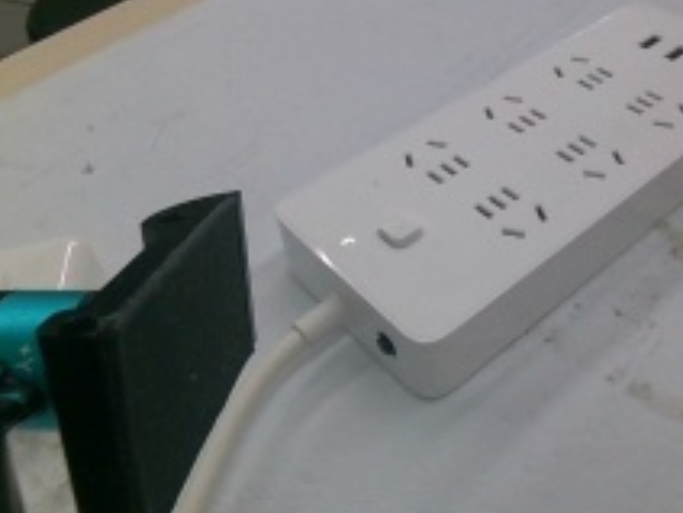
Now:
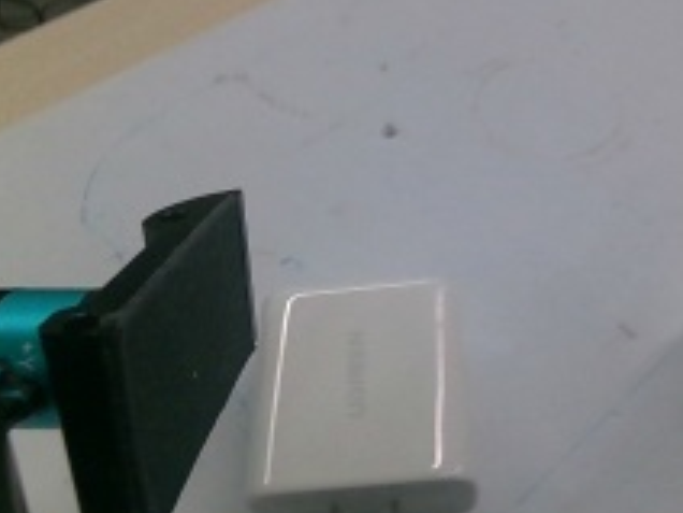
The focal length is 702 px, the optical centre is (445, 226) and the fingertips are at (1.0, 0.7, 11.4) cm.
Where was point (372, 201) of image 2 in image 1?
[65, 215]
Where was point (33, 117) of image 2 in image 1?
out of view
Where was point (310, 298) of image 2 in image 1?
out of view
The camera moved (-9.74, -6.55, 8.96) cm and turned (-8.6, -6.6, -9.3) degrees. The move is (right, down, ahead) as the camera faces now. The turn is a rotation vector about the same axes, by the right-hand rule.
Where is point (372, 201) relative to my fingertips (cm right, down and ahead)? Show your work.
In image 1: (65, 215)
Lens distortion: small
Without the rotation = (65, 215) rotated by (8.6, 6.6, 9.3) degrees = (172, 59)
Shift in x = 172 - 372 = -200 px
Pixels from centre = 172 - 445 = -273 px
Depth = (focal length * move right - pixels from centre * move ahead) / shift = (702 * (-9.74) - (-273) * 8.96) / (-200) = (-6837.48 - (-2446.08)) / (-200) = -4391.4 / (-200) = 22.0 cm
Right of the camera = (x - centre x) * depth / focal length = (372 - 445) * 22.0 / 702 = -2.3 cm
Down from the camera = (y - centre y) * depth / focal length = (201 - 226) * 22.0 / 702 = -0.8 cm
Offset = (right, down, depth) - fingertips = (-2.3, -0.8, 22.0) - (1.0, 0.7, 11.4) = (-3.3, -1.5, 10.6) cm
Is that point where the fingertips would close? no
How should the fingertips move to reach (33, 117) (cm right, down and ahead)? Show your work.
In image 1: out of view, so can't triangulate
Estimated depth ≈ 24.4 cm
Right of the camera = (x - centre x) * depth / focal length = (33 - 445) * 24.4 / 702 = -14.3 cm
Down from the camera = (y - centre y) * depth / focal length = (117 - 226) * 24.4 / 702 = -3.8 cm
Offset = (right, down, depth) - fingertips = (-14.3, -3.8, 24.4) - (1.0, 0.7, 11.4) = (-15.3, -4.5, 13.0) cm
Is that point where the fingertips would close? no
